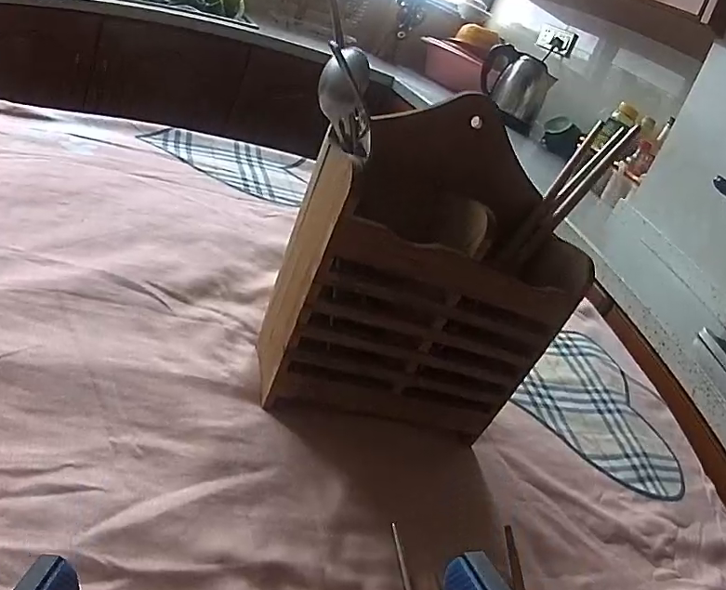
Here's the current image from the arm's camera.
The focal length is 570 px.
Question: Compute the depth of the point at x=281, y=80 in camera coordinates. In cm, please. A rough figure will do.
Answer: 133 cm

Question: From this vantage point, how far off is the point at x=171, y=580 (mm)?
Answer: 189 mm

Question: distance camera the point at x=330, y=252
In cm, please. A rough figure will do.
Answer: 26 cm

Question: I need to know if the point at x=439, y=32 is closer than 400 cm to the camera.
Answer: Yep

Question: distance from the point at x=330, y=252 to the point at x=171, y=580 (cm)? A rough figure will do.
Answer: 15 cm

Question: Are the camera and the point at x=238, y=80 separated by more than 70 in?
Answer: Nope

